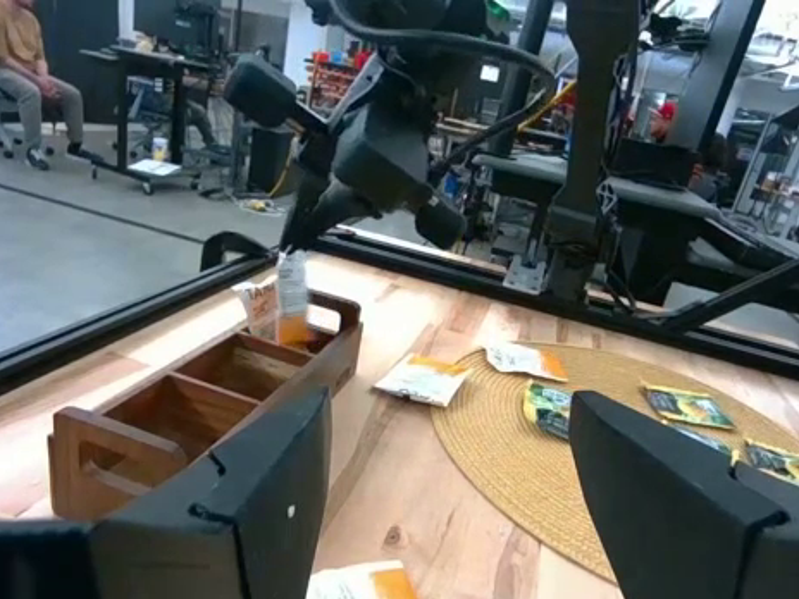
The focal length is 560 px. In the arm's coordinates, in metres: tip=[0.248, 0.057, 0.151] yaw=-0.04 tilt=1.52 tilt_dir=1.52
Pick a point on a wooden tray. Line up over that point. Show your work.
Wooden tray: at (121, 446)
Spot straight below the gripper: below the picture
Gap right in the picture ≈ -0.136 m
Gap up in the picture ≈ 0.143 m
Picture right, in the arm's axes = (cos(yaw), sin(yaw)) = (cos(-0.04), sin(-0.04)) = (0.999, -0.040)
Picture up, in the arm's axes = (-sin(yaw), cos(yaw)) = (0.040, 0.999)
Move = gap right * picture right + gap up * picture up = -0.136 * (0.999, -0.040) + 0.143 * (0.040, 0.999) = (-0.130, 0.148) m
Goal = tip + move = (0.248, 0.057) + (-0.130, 0.148) = (0.118, 0.205) m
Distance to move = sqrt((-0.130)^2 + 0.148^2) = 0.197 m
Lined up already (within 0.02 m)? 0.197 >= 0.02, so no
